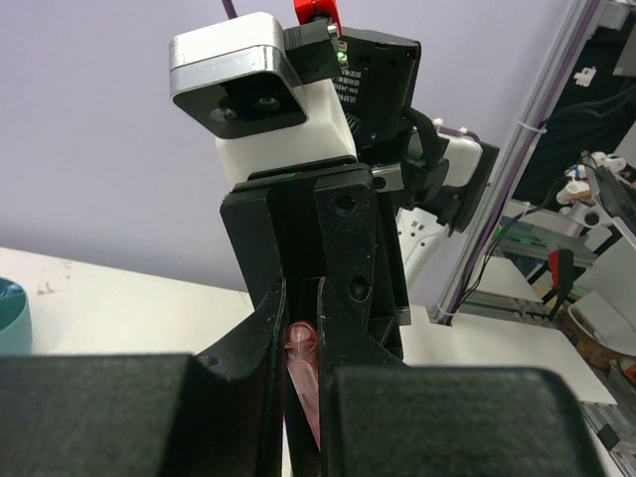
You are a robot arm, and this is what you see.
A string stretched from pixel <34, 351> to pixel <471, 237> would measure 74cm.
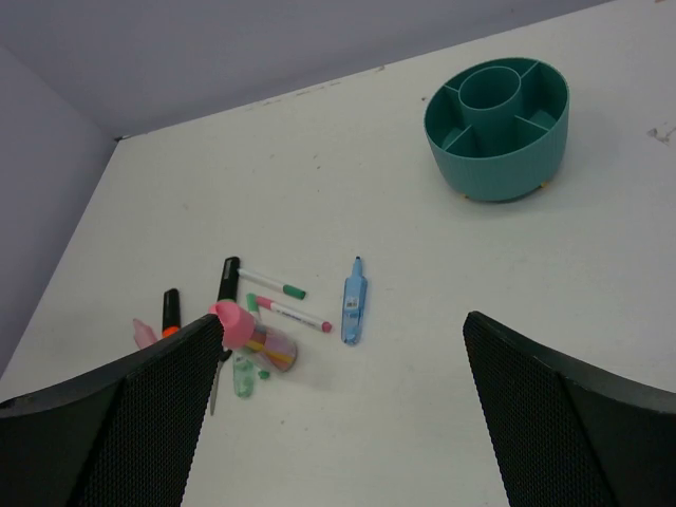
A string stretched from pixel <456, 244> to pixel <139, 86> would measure 74cm.
